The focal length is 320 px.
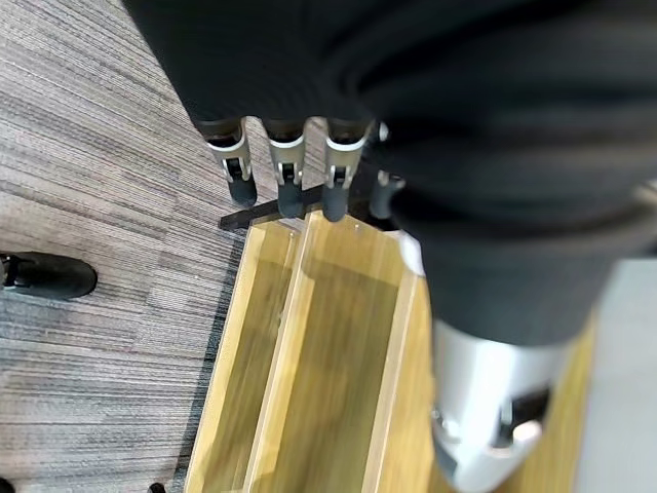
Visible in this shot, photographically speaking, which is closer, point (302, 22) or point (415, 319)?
point (302, 22)

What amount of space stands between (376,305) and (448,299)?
0.43 meters

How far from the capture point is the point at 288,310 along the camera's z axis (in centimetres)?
41.9

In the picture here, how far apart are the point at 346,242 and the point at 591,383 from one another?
0.33m

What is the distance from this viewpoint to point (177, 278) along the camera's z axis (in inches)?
22.86

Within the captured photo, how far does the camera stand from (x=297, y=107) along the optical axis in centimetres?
7.8

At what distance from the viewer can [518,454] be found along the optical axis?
0.10 metres

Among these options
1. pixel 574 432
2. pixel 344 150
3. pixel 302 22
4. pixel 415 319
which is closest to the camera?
pixel 302 22

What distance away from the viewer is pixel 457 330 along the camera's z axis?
7.1 cm

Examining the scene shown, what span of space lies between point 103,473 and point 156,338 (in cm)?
22.8

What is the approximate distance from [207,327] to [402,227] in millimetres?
618

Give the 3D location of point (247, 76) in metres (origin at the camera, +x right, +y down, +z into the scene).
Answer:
(-0.019, -0.041, 0.069)

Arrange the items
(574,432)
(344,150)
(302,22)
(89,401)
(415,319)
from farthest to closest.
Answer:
1. (89,401)
2. (574,432)
3. (415,319)
4. (344,150)
5. (302,22)

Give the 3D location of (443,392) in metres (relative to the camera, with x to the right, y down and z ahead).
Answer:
(0.030, 0.035, 0.089)

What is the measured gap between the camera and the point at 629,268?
347 millimetres

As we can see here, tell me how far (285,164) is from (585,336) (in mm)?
382

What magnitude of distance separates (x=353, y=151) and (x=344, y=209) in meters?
0.05

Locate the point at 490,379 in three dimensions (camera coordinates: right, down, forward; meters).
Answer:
(0.036, 0.026, 0.075)

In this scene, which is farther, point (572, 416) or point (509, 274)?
point (572, 416)

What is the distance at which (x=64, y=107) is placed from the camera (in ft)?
1.58

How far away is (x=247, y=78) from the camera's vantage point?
69mm

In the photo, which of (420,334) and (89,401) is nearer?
(420,334)

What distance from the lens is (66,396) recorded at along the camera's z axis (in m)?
0.49
